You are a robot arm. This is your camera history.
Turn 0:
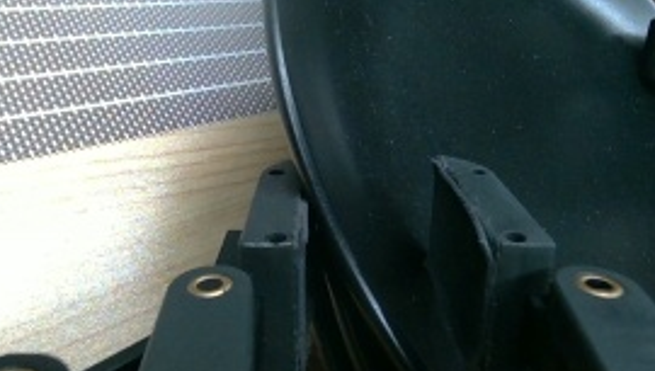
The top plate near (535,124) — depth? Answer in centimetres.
17.9 cm
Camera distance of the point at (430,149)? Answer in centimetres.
14.3 cm
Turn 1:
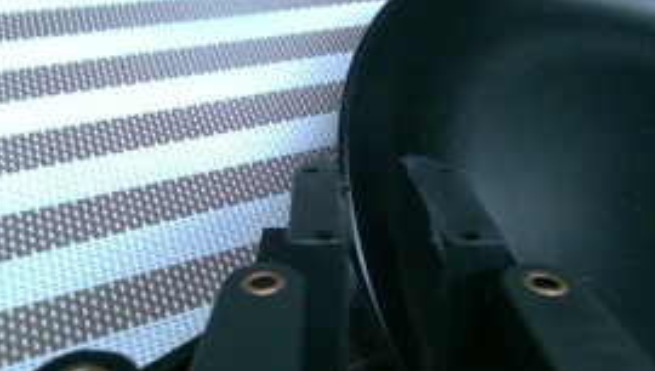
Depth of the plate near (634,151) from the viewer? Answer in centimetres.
16.2 cm
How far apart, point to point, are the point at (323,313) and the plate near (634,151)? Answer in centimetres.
13.2 cm
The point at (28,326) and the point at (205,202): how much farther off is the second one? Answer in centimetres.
2.4 cm
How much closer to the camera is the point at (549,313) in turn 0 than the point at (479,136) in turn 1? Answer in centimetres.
7.6 cm
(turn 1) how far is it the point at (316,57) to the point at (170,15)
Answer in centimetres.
4.7 cm
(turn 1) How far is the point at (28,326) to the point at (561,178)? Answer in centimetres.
13.4 cm
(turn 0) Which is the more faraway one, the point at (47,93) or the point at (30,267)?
The point at (47,93)
